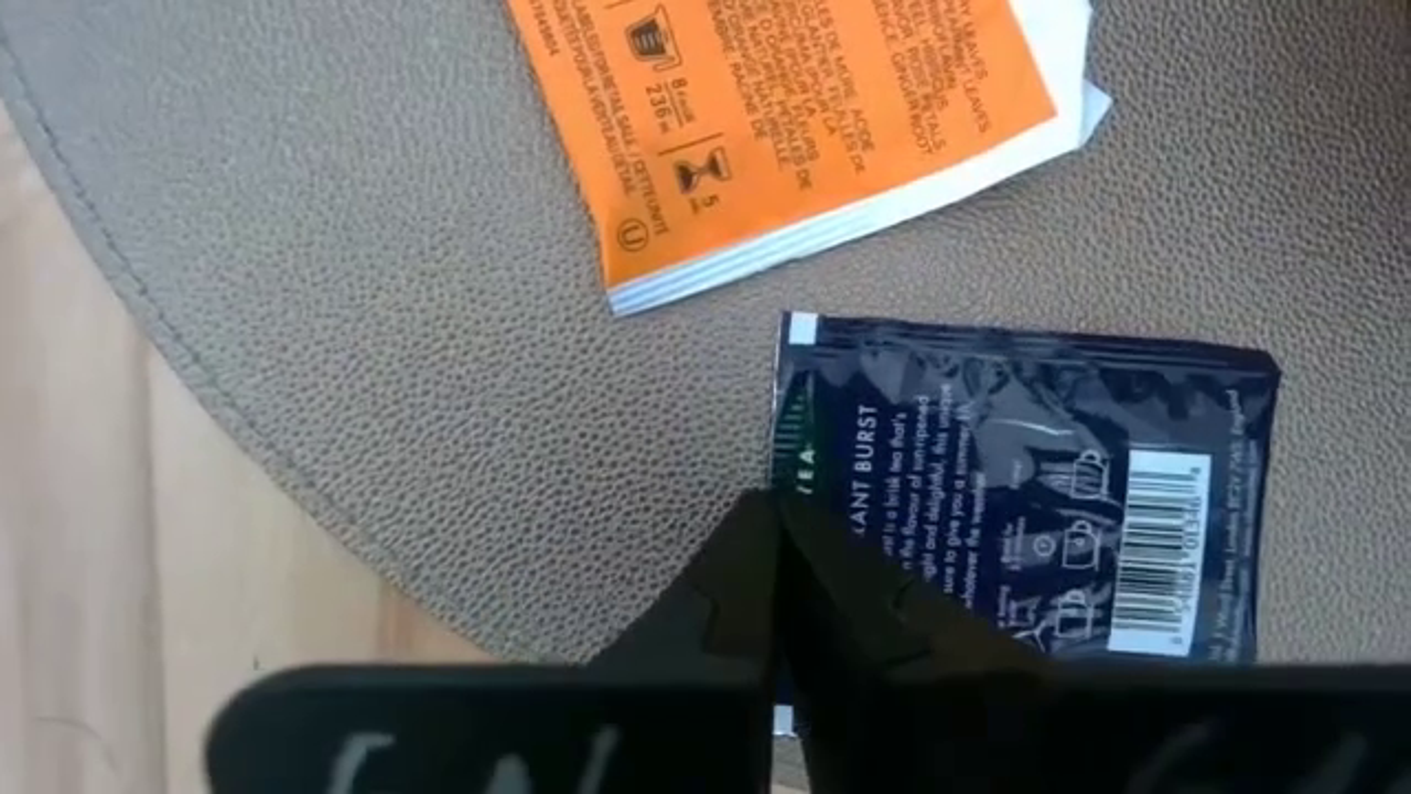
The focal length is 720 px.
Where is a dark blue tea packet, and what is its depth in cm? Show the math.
Location: (1037, 486)
Edges: (769, 469), (1262, 507)
Span in the image = √((1262 − 769)² + (507 − 469)²) = 494 px
Real span ≈ 7.8 cm
Distance from the camera = focal length × real span ÷ span in the image = 720 × 7.8 ÷ 494 = 11.4 cm
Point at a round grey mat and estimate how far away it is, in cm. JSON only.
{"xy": [334, 290], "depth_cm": 10.2}
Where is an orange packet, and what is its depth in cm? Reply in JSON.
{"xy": [794, 111], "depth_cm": 10.3}
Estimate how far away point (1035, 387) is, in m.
0.11
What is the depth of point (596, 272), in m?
0.10
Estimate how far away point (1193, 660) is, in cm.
10.9
